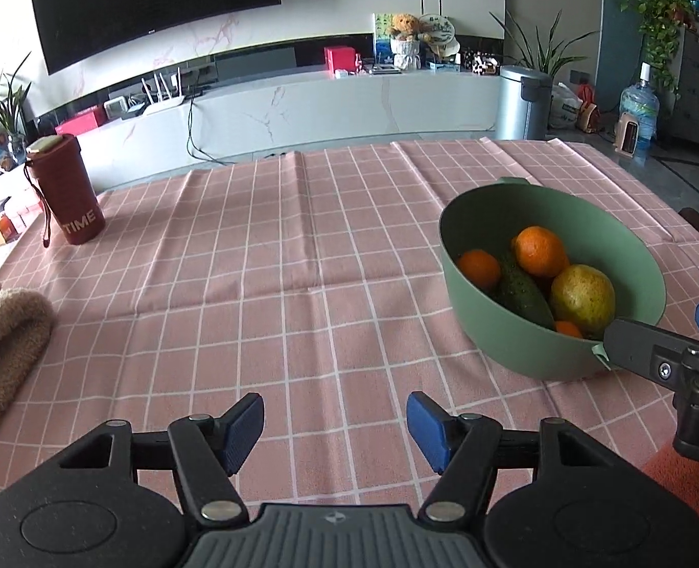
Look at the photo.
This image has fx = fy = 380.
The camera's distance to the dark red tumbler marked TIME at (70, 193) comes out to 0.412 meters.
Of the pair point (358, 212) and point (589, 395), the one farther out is point (358, 212).
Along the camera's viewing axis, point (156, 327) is 0.323 meters out.
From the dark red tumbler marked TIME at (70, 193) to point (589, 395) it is 0.634 meters.
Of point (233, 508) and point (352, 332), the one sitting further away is point (352, 332).
